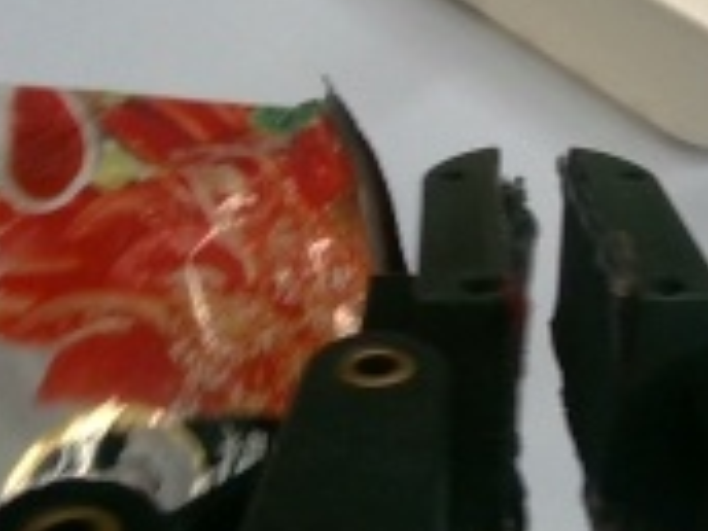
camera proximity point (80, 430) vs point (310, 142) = point (80, 430)
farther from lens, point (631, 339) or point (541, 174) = point (541, 174)
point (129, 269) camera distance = 196mm
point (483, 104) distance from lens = 303mm
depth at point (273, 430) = 178mm
